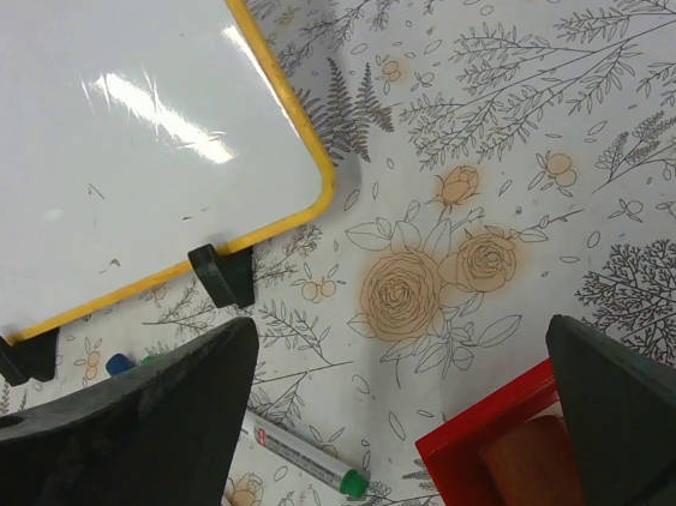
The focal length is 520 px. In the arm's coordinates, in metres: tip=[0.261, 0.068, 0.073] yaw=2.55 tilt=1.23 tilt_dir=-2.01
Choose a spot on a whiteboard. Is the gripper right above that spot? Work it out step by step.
Whiteboard: at (105, 145)
Going straight down, the gripper lands at: (475, 362)
Offset right in the picture ≈ -0.147 m
Offset up in the picture ≈ 0.097 m
Picture right, in the arm's axes = (cos(yaw), sin(yaw)) = (cos(2.55), sin(2.55)) = (-0.830, 0.558)
Picture up, in the arm's axes = (-sin(yaw), cos(yaw)) = (-0.558, -0.830)
Move = offset right × picture right + offset up × picture up = -0.147 × (-0.830, 0.558) + 0.097 × (-0.558, -0.830) = (0.068, -0.163) m
Goal = tip + move = (0.261, 0.068) + (0.068, -0.163) = (0.329, -0.095) m
Length of the move = √(0.068² + (-0.163)²) = 0.177 m
Lined up (within 0.02 m)? 0.177 ≥ 0.02, so no
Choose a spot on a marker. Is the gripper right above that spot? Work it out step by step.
Marker: at (274, 439)
Going straight down, the gripper lands at: (475, 362)
Offset right in the picture ≈ -0.092 m
Offset up in the picture ≈ -0.029 m
Picture right, in the arm's axes = (cos(yaw), sin(yaw)) = (cos(2.55), sin(2.55)) = (-0.830, 0.558)
Picture up, in the arm's axes = (-sin(yaw), cos(yaw)) = (-0.558, -0.830)
Move = offset right × picture right + offset up × picture up = -0.092 × (-0.830, 0.558) + (-0.029) × (-0.558, -0.830) = (0.093, -0.027) m
Goal = tip + move = (0.261, 0.068) + (0.093, -0.027) = (0.354, 0.041) m
Length of the move = √(0.093² + (-0.027)²) = 0.097 m
Lined up (within 0.02 m)? 0.097 ≥ 0.02, so no
